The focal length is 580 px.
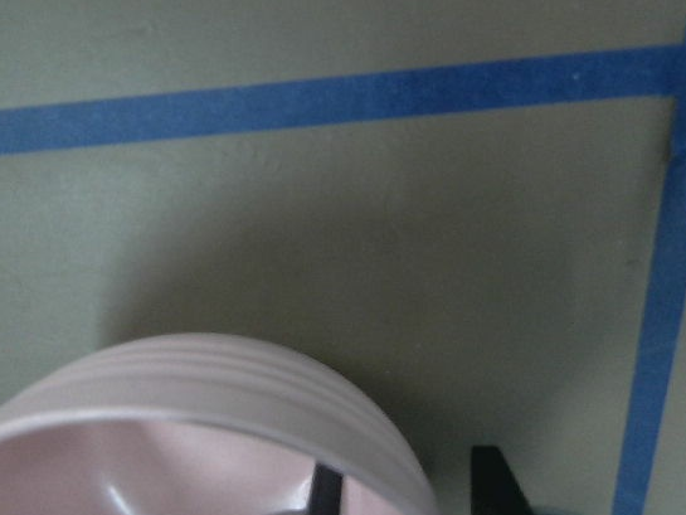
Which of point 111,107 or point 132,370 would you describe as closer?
point 132,370

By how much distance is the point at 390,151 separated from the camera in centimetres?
13.1

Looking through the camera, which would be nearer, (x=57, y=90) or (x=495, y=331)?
(x=57, y=90)

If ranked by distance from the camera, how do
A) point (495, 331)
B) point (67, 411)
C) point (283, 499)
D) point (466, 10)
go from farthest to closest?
1. point (283, 499)
2. point (495, 331)
3. point (466, 10)
4. point (67, 411)

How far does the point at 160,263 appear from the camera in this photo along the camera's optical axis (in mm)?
147

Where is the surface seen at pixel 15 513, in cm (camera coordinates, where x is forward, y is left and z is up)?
(14.1, 7.9, -6.2)

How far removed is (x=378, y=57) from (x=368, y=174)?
0.084ft

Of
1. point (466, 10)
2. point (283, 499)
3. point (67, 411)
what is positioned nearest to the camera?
point (67, 411)

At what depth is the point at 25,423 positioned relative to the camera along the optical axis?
0.097 metres

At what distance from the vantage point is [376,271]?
0.477 ft

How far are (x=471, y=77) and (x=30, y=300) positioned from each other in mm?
123

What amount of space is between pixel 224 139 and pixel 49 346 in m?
0.079

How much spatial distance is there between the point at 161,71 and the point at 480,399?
0.116 meters

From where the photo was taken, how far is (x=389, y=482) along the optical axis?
0.101 metres

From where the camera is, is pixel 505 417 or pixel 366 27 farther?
pixel 505 417

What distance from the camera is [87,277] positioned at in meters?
0.151

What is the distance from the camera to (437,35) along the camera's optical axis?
0.120 m

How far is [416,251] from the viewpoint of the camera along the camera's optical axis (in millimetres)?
142

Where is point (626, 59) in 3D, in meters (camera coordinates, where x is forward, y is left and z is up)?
(0.120, -0.059, 0.041)

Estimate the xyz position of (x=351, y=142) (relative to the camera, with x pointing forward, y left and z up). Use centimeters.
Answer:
(13.1, -0.2, 2.6)

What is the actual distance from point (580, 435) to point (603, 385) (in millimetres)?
18

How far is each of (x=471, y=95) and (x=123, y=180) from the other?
8.1 cm

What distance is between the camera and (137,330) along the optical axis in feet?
0.516
